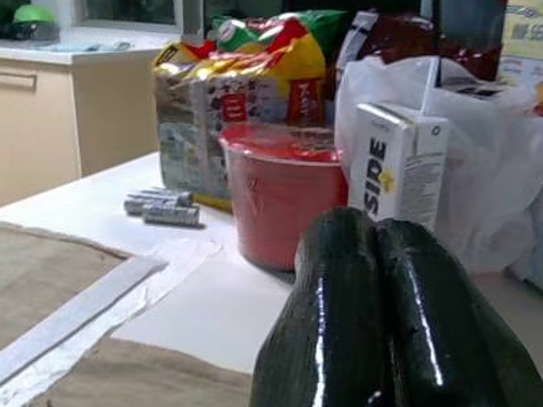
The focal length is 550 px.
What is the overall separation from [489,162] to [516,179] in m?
0.02

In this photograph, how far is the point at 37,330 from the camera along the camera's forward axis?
11.63 inches

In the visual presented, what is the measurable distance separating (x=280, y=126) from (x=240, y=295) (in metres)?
0.14

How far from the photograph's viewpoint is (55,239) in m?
0.40

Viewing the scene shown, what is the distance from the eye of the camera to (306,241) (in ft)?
0.30

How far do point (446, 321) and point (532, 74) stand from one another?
0.31m

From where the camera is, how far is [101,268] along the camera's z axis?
364 mm

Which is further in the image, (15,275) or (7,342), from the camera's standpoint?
(15,275)

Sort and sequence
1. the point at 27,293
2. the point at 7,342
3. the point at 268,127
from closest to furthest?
1. the point at 7,342
2. the point at 27,293
3. the point at 268,127

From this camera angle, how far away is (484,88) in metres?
0.35

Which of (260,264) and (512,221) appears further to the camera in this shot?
(260,264)

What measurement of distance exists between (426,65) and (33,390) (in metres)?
0.27

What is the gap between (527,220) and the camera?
0.31 meters

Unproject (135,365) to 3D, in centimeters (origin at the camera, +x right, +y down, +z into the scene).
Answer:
(-6.4, 7.8, 26.7)

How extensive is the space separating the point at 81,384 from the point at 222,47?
15.07 inches

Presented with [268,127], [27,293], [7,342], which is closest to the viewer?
[7,342]

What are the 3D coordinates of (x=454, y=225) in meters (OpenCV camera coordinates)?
(0.108, 0.013, 0.312)

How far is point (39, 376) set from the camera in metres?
0.26

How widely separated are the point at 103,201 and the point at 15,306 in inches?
7.16

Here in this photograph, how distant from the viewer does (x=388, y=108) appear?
292 mm

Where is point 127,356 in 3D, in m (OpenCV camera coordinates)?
(-0.070, 0.075, 0.274)

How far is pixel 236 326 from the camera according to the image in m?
0.30
